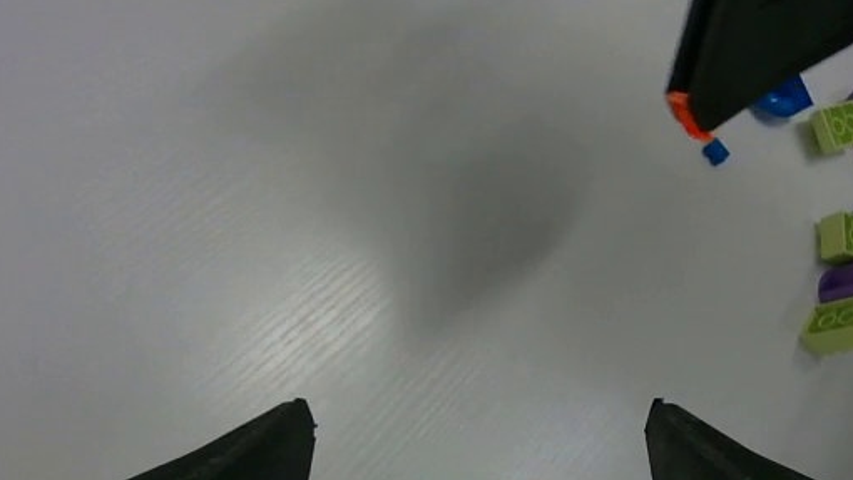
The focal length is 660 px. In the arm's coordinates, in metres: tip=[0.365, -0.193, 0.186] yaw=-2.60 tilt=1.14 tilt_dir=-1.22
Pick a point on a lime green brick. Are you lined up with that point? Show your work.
Lime green brick: at (837, 328)
Going straight down, the gripper lands at: (345, 458)
Offset right in the image ≈ 0.322 m
Offset up in the image ≈ 0.089 m
Image right, in the arm's axes = (cos(yaw), sin(yaw)) = (cos(-2.60), sin(-2.60)) = (-0.857, -0.516)
Image up, in the arm's axes = (-sin(yaw), cos(yaw)) = (0.516, -0.857)
Move = offset right × image right + offset up × image up = 0.322 × (-0.857, -0.516) + 0.089 × (0.516, -0.857) = (-0.230, -0.242) m
Target = tip + move = (0.365, -0.193) + (-0.230, -0.242) = (0.135, -0.435) m
Length of the move = √((-0.230)² + (-0.242)²) = 0.334 m
Lined up (within 0.02 m)? 0.334 ≥ 0.02, so no
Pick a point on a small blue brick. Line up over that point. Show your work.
Small blue brick: at (713, 153)
Going straight down, the gripper lands at: (345, 458)
Offset right in the image ≈ 0.236 m
Offset up in the image ≈ 0.206 m
Image right, in the arm's axes = (cos(yaw), sin(yaw)) = (cos(-2.60), sin(-2.60)) = (-0.857, -0.516)
Image up, in the arm's axes = (-sin(yaw), cos(yaw)) = (0.516, -0.857)
Move = offset right × image right + offset up × image up = 0.236 × (-0.857, -0.516) + 0.206 × (0.516, -0.857) = (-0.096, -0.298) m
Target = tip + move = (0.365, -0.193) + (-0.096, -0.298) = (0.269, -0.491) m
Length of the move = √((-0.096)² + (-0.298)²) = 0.313 m
Lined up to begin with (within 0.02 m)? 0.313 ≥ 0.02, so no
